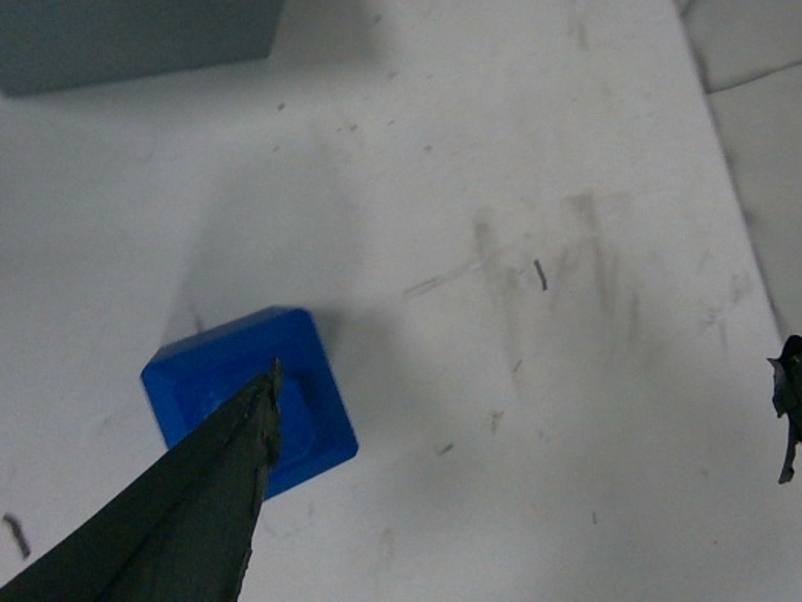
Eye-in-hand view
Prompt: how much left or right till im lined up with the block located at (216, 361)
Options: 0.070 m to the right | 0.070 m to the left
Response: 0.070 m to the left

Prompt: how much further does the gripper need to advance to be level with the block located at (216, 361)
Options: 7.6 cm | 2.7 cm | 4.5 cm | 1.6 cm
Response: 4.5 cm

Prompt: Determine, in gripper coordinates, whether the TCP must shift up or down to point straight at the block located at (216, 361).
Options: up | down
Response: down

